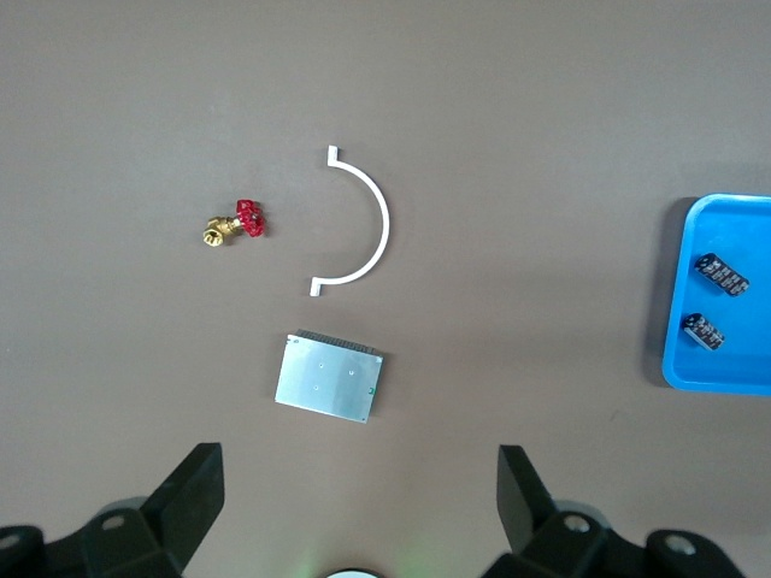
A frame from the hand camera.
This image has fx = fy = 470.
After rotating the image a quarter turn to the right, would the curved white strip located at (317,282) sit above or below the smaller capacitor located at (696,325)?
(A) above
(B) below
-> A
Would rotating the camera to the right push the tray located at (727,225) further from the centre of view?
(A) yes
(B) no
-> B
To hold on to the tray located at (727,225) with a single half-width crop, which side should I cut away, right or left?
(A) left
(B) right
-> A
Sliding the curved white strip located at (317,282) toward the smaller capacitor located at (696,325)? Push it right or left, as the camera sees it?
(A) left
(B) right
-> B
